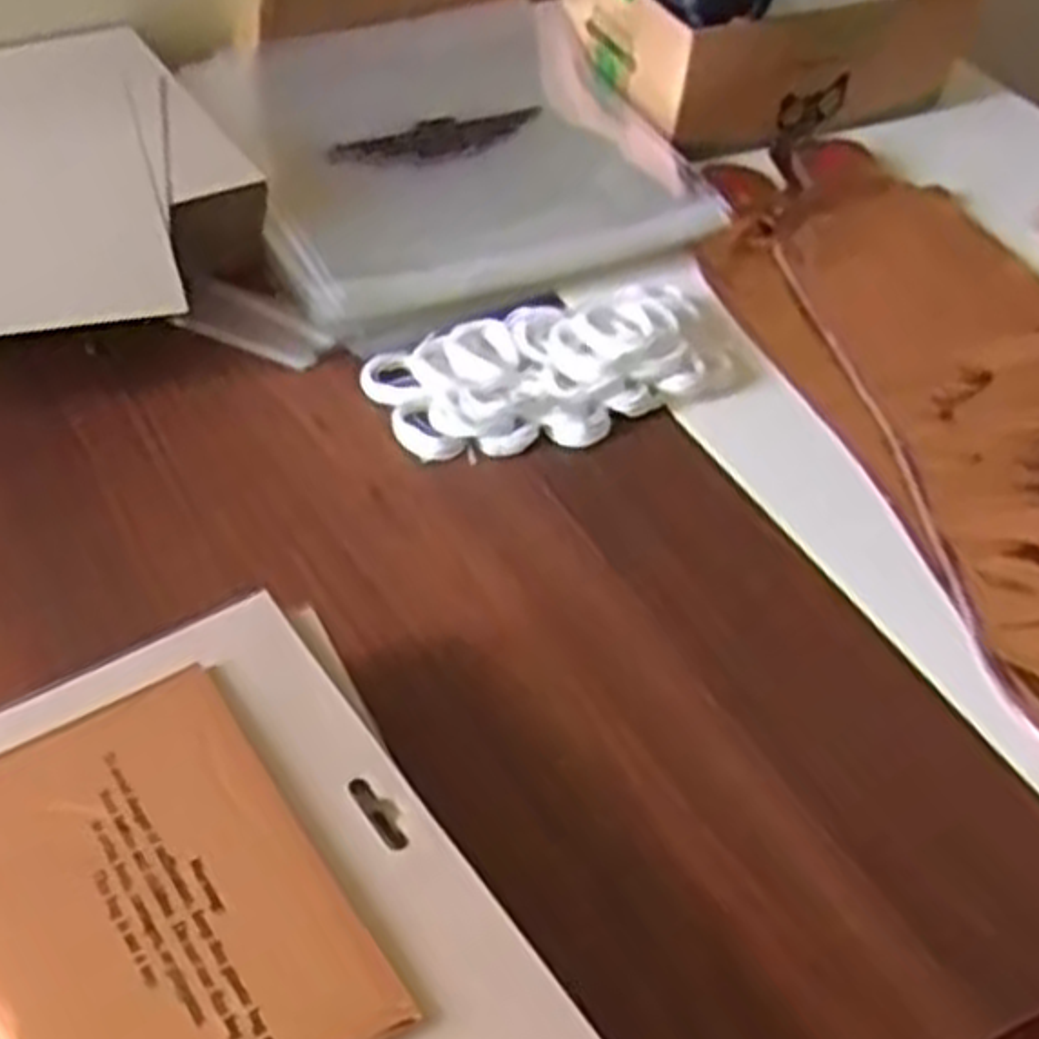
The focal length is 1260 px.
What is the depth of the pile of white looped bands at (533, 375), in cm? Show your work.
Endpoints: (370, 401), (700, 348)
Physical span ≈ 14.5 cm
Apparent span = √((700 − 370)² + (401 − 348)²) = 334 px
Distance from the camera = focal length × physical span / apparent span = 1260 × 14.5 / 334 = 54.7 cm
